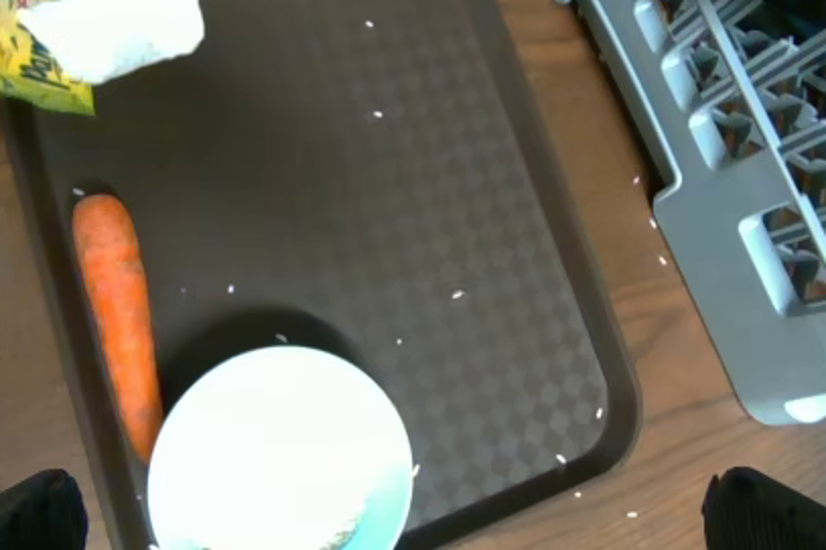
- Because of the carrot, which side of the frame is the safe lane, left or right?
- right
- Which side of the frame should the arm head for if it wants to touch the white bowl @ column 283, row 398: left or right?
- left
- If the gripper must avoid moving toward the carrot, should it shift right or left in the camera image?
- right
